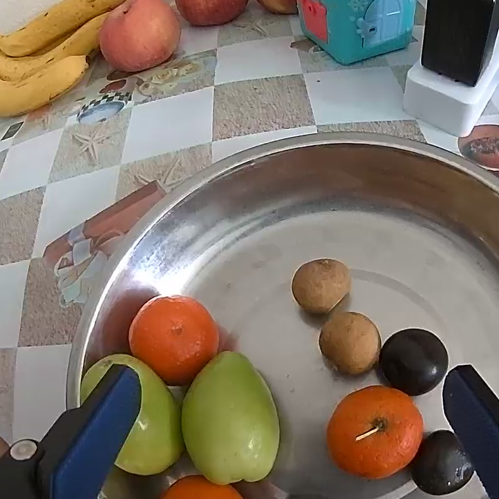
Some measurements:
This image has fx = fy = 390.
farther from camera: the round stainless-steel dish at 443,250 or the apple at 229,412?
round stainless-steel dish

how wide would u say the brown round fruit at 320,284 is
(Unit: inches)
1.0

